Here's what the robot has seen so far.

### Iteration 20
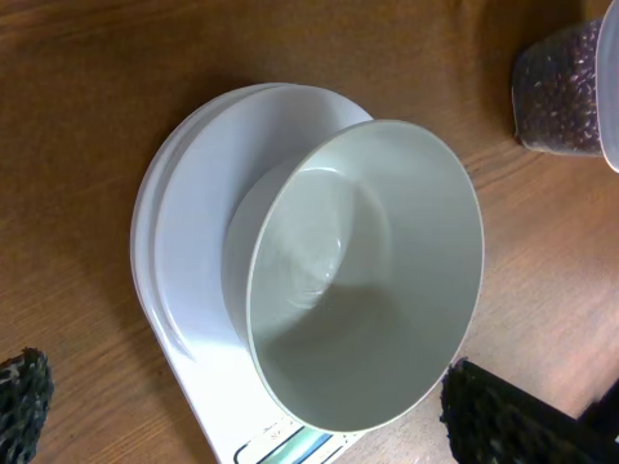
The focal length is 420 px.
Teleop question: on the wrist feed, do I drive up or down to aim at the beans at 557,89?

up


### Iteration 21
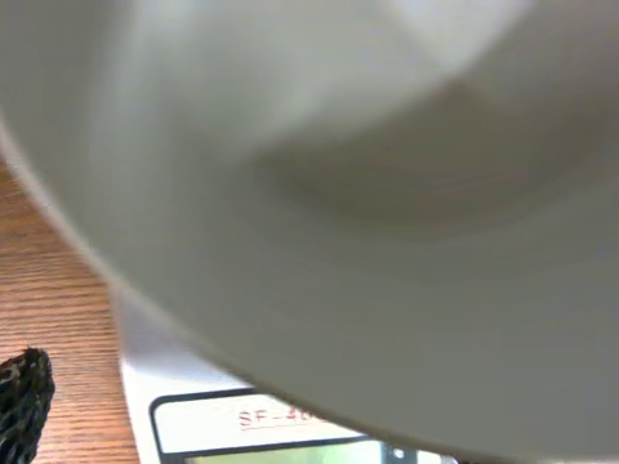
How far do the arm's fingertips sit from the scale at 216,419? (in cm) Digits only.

2.2

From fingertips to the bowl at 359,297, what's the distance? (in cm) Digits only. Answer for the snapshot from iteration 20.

12.8

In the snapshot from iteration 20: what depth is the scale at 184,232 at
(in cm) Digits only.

17.0

